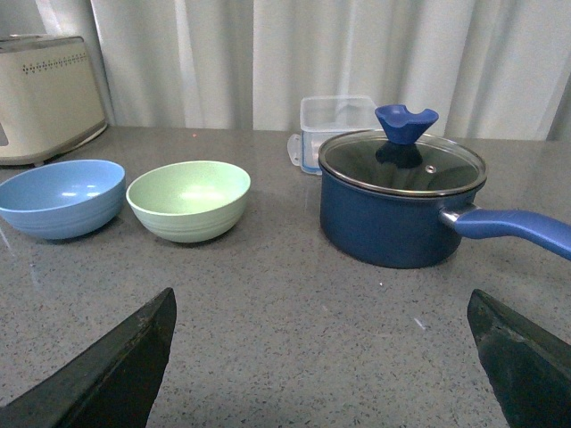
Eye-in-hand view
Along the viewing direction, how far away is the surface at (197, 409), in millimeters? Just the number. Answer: 229
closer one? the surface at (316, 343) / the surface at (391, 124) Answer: surface at (316, 343)
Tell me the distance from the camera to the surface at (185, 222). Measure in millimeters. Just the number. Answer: 339
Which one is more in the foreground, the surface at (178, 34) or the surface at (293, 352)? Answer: surface at (293, 352)
